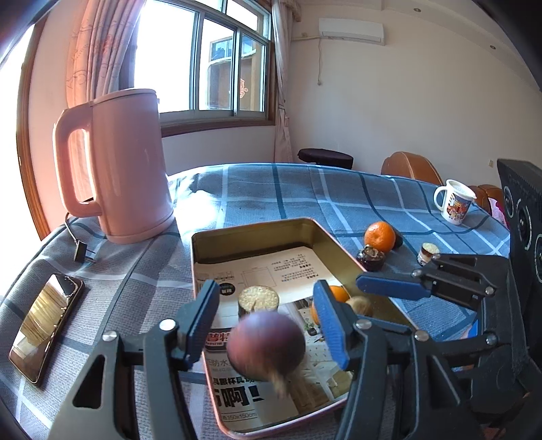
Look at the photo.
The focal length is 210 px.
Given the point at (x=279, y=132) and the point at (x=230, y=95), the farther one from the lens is the point at (x=279, y=132).
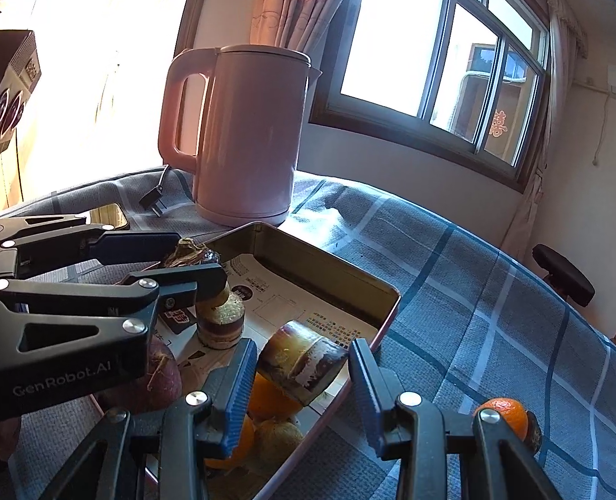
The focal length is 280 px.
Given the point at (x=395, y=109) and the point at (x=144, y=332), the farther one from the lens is the point at (x=395, y=109).
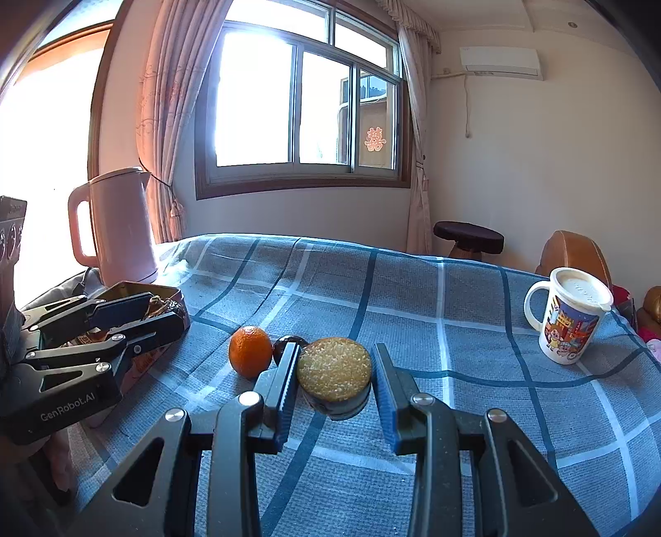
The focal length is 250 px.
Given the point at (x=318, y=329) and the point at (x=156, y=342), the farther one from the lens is the point at (x=318, y=329).
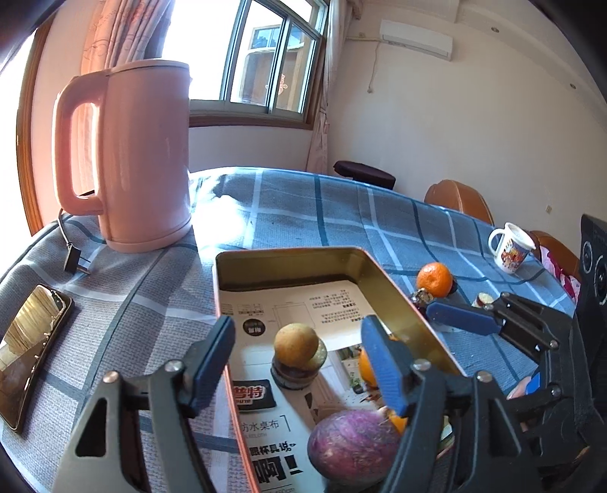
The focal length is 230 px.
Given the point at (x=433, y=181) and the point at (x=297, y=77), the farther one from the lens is the point at (x=433, y=181).
